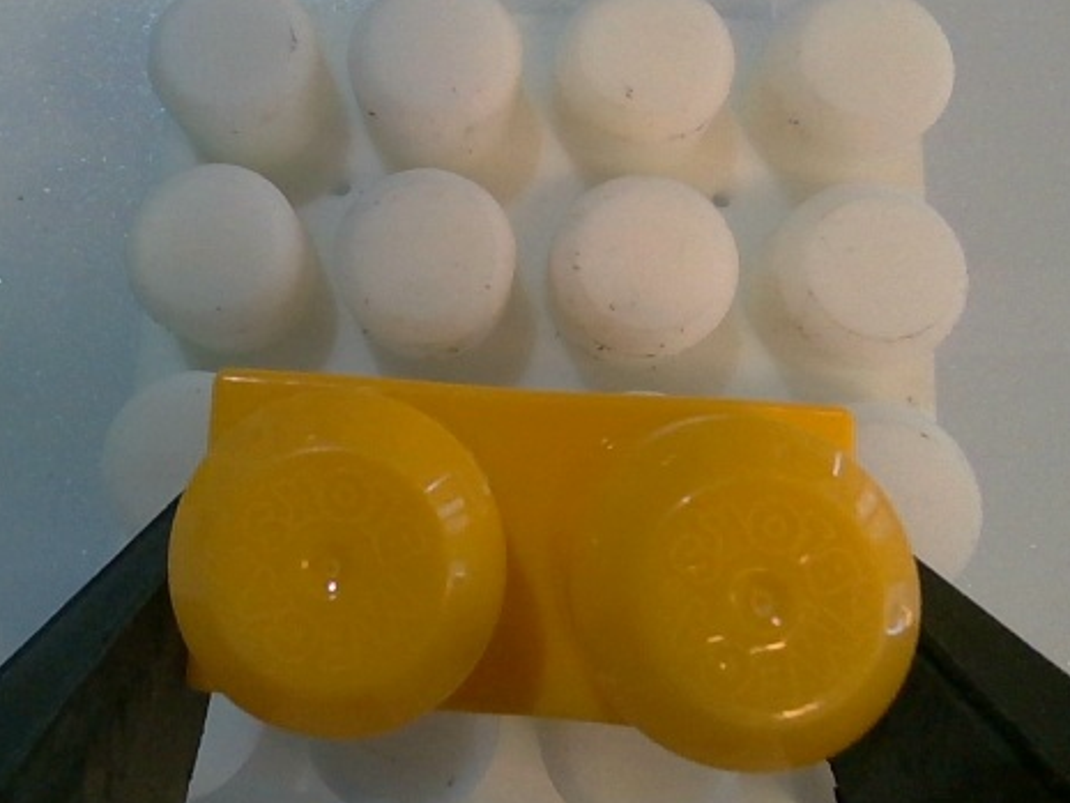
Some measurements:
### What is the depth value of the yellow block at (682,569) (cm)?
about 6.7 centimetres

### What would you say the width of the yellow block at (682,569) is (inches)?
about 1.1 inches

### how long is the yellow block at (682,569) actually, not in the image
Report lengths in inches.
about 2.3 inches

